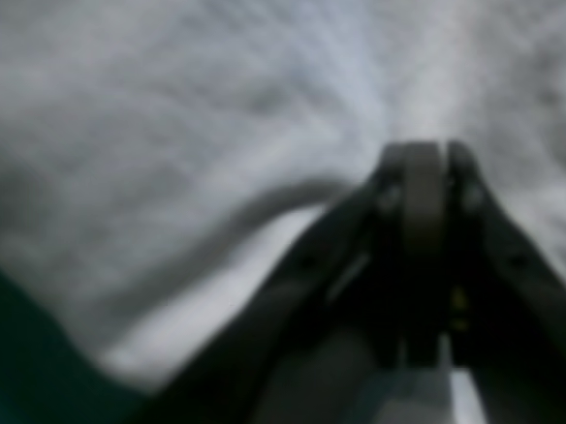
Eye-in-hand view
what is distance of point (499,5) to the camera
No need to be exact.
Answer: It's about 126 millimeters away.
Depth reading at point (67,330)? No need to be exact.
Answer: Depth: 126 millimeters.
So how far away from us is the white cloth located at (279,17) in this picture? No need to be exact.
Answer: It's 120 millimeters away.
